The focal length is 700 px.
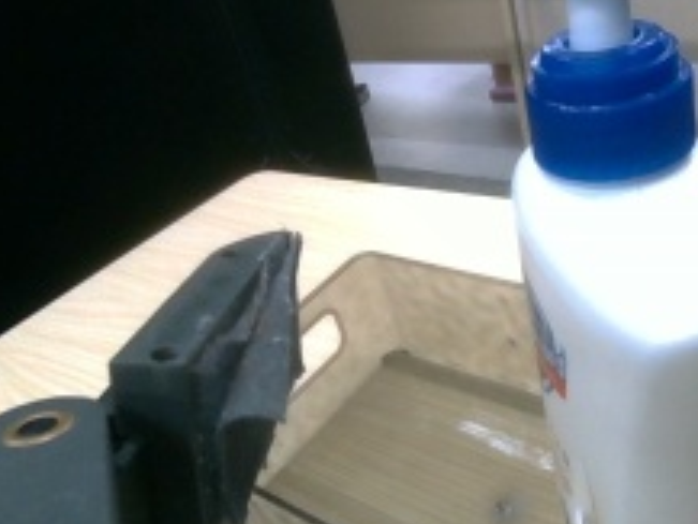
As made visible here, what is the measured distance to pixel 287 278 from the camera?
0.096 m

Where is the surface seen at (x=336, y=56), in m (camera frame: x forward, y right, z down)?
(1.487, -0.025, -0.438)

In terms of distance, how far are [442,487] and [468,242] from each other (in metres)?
0.225

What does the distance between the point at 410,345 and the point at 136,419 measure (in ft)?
1.222

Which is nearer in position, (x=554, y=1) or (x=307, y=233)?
(x=307, y=233)

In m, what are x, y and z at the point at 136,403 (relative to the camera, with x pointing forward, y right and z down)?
(0.072, -0.020, 0.014)

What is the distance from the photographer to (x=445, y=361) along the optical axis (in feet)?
1.387

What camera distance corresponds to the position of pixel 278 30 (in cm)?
151.7

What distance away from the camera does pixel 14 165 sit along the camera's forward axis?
4.437 ft

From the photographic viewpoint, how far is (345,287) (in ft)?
1.343

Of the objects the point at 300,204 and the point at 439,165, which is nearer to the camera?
the point at 300,204

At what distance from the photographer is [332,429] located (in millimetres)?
410

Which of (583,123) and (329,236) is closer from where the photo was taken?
(583,123)

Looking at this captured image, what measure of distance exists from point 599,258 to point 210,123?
1.557m

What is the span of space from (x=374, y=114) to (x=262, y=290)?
2.526m

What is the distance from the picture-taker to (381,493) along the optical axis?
14.31 inches

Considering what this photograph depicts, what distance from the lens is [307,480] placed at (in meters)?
0.386

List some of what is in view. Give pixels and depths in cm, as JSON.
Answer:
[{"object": "bottle", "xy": [632, 326], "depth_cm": 12.9}, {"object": "bin", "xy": [336, 326], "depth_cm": 43.2}]
